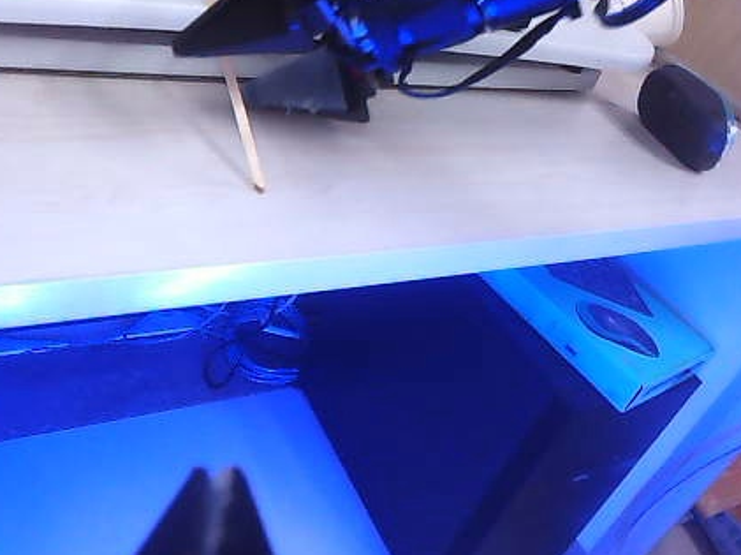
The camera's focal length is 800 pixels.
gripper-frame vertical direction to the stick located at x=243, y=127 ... down
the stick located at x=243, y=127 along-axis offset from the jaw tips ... 36.0 centimetres
